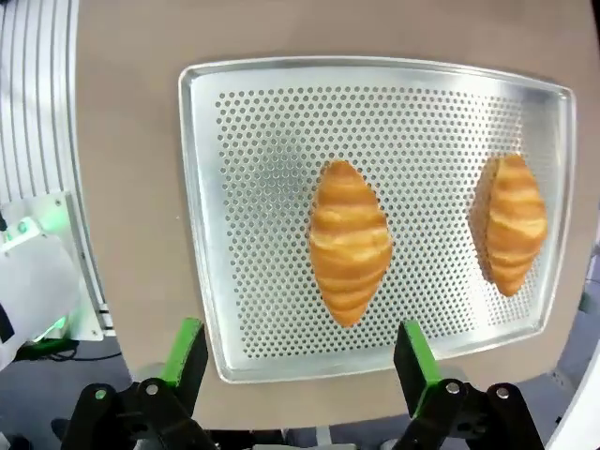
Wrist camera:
Input: Does the golden croissant at <351, 239> fit in 0.03 m of space side to side? Reply YES or NO.
Output: NO
Input: Determine the length of the golden croissant at <351, 239>. Use meters.
Output: roughly 0.126 m
Input: The golden croissant at <351, 239> and the perforated metal tray at <419, 126>: distance? Use meters.
Output: roughly 0.122 m
